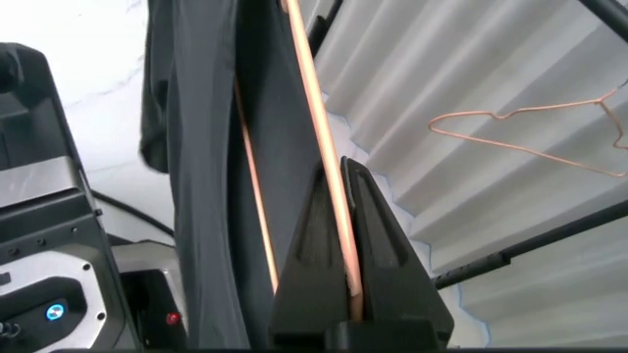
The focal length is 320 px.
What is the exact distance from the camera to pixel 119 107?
4.200 feet

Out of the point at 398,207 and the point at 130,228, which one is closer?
the point at 130,228

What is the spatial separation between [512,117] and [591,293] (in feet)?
2.140

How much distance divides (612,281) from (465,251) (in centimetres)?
45.8

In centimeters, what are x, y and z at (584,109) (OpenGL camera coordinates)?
(80.5, 19.3, -91.8)

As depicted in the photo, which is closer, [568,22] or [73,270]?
[73,270]

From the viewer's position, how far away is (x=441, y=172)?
135.4 centimetres

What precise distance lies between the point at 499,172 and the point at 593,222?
0.675 metres

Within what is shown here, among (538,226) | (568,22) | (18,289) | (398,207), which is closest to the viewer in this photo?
(18,289)

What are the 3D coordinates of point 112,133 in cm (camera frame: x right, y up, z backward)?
(-77.2, 15.8, -121.4)

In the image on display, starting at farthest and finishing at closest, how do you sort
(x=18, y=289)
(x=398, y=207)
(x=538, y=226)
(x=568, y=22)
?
1. (x=398, y=207)
2. (x=538, y=226)
3. (x=568, y=22)
4. (x=18, y=289)

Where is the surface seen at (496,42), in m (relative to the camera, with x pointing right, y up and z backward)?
(0.631, 0.452, -1.070)

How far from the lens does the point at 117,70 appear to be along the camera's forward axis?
136.4 centimetres

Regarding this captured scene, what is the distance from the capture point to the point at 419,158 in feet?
4.807

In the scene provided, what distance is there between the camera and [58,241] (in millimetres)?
376

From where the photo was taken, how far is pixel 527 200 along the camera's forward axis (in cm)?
112.1

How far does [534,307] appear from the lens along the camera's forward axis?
3.954ft

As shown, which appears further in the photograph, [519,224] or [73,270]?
[519,224]

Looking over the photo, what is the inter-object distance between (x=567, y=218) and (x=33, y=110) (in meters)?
1.395

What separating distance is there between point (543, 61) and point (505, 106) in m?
0.167

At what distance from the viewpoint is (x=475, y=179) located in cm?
125.6

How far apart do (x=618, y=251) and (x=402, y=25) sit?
3.620 feet

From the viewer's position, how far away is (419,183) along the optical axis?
1449 mm
